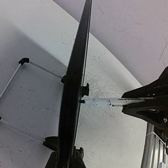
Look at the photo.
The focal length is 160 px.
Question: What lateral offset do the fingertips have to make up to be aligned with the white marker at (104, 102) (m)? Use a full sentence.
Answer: The off-center distance of the white marker at (104, 102) from the gripper centerline is 0.041 metres to the right.

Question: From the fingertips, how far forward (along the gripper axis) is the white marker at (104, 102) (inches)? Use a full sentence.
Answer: The remaining forward travel before the fingers are even with the white marker at (104, 102) is 3.0 inches.

